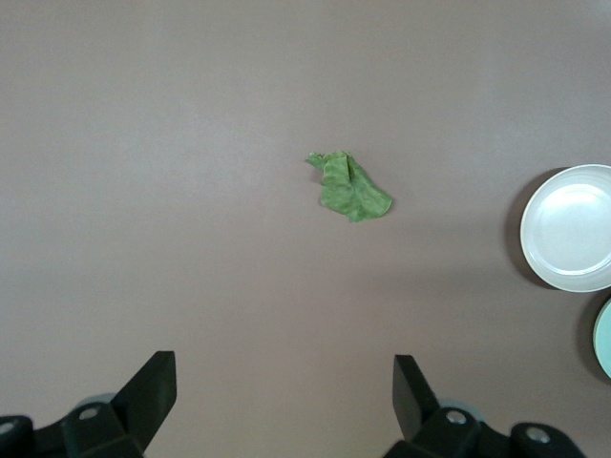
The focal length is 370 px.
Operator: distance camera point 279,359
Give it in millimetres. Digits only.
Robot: 639
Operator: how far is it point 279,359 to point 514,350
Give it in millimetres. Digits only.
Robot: 399
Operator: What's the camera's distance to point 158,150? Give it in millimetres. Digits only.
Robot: 602
